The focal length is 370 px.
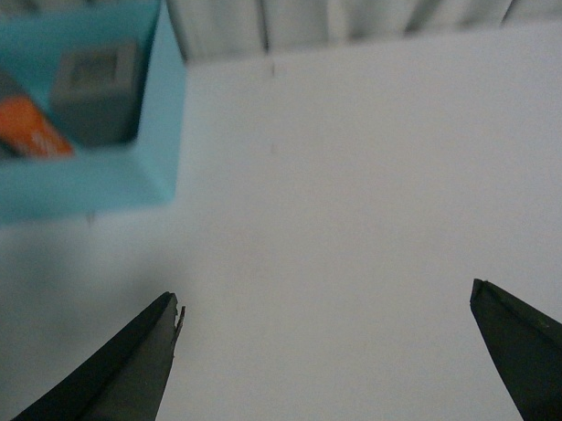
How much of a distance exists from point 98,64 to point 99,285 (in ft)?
0.772

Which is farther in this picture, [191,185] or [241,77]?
[241,77]

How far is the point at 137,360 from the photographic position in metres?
0.077

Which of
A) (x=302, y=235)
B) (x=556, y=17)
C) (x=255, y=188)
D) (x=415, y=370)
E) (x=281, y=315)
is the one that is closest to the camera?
(x=415, y=370)

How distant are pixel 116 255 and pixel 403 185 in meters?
0.328

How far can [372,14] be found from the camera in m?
0.454

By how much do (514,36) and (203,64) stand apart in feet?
1.421

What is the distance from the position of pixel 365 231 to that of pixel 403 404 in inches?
6.52

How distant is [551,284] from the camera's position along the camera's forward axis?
33.9cm

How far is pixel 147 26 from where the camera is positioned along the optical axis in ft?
1.394

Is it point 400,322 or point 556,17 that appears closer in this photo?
point 400,322

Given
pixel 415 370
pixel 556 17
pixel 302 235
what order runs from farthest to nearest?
pixel 556 17, pixel 302 235, pixel 415 370

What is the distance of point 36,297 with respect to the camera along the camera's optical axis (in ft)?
1.225

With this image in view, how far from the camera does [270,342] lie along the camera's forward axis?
0.335 metres

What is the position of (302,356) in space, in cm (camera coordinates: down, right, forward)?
(13.1, 2.0, 32.5)

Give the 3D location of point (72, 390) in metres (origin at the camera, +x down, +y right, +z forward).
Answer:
(0.033, -0.038, 0.066)

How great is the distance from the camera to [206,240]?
398 millimetres

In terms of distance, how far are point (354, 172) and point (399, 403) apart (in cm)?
24.5

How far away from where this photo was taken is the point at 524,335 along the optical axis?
3.16 inches

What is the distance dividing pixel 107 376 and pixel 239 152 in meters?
0.404

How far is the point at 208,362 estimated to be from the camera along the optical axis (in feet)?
1.081

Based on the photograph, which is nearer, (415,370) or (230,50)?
(415,370)

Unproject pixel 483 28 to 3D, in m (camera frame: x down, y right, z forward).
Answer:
(-0.241, 0.269, 0.481)
